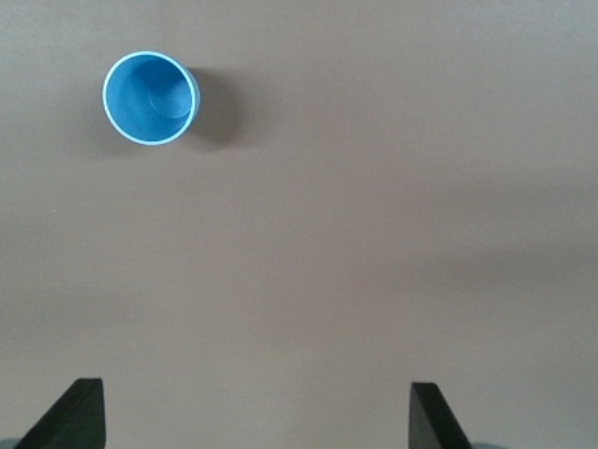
Q: I'm wondering how far pixel (531, 183) is from pixel (544, 296). Measure in inches. Just the number.
A: 5.3
Q: I'm wondering how far pixel (7, 128) is from pixel (46, 436). Measure in inches. Just the number.
A: 20.2
Q: I'm wondering how far pixel (196, 125) is from pixel (78, 424). Measure in inches. Just the number.
A: 17.4
Q: Find which of pixel (78, 424) and pixel (7, 128) lies farther from the camera.
A: pixel (7, 128)
Q: At what distance from the camera does pixel (531, 183) appear? Measure in inches. Just the number.
A: 22.2
Q: Can you tell how far pixel (544, 296) is from the camera? Measure in inches. Just the number.
A: 23.6
